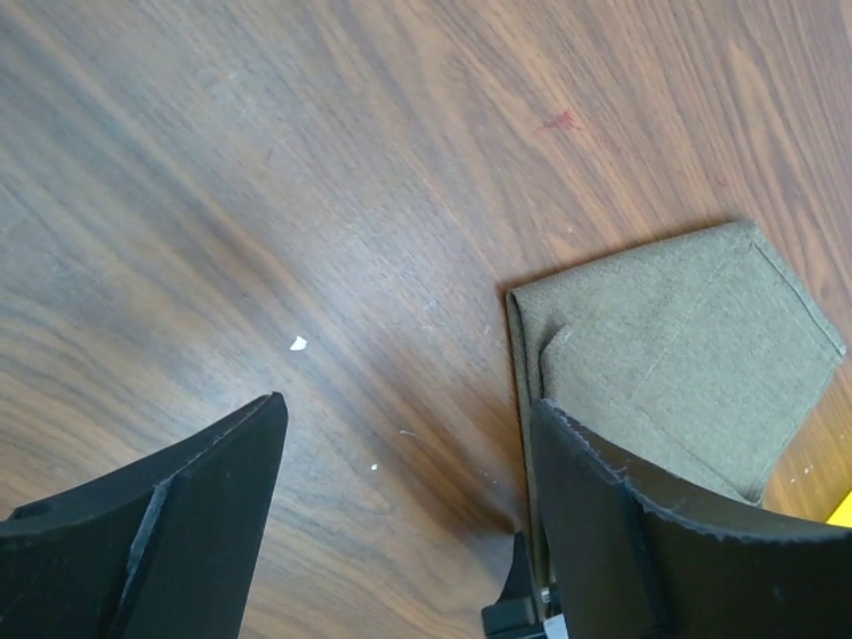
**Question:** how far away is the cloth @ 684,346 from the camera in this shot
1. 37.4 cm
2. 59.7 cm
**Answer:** 1. 37.4 cm

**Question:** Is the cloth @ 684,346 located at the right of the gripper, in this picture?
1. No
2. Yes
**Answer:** 2. Yes

